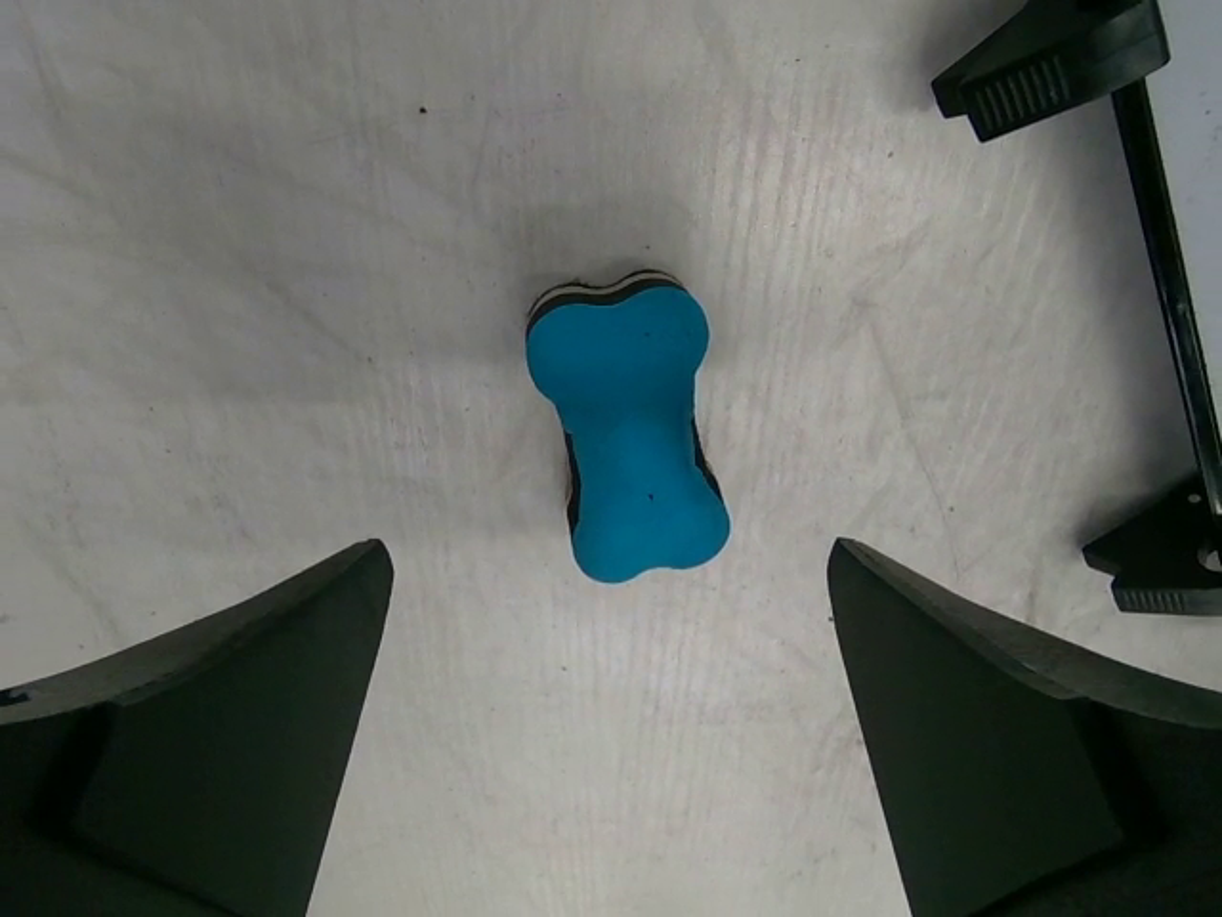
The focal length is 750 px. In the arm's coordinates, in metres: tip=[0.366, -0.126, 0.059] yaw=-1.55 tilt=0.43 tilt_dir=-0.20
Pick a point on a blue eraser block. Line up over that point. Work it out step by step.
Blue eraser block: pixel (617, 352)
Spot straight below the gripper: (595, 485)
Gap right in the image ≈ 0.005 m
Gap up in the image ≈ 0.032 m
Image right, in the arm's axes = (cos(yaw), sin(yaw)) = (cos(-1.55), sin(-1.55)) = (0.021, -1.000)
Image up, in the arm's axes = (-sin(yaw), cos(yaw)) = (1.000, 0.021)
Move = gap right × image right + gap up × image up = 0.005 × (0.021, -1.000) + 0.032 × (1.000, 0.021) = (0.032, -0.004) m
New position = tip + move = (0.366, -0.126) + (0.032, -0.004) = (0.398, -0.130) m
Distance to move = √(0.032² + (-0.004)²) = 0.032 m
Already lined up (within 0.02 m)? 0.032 ≥ 0.02, so no
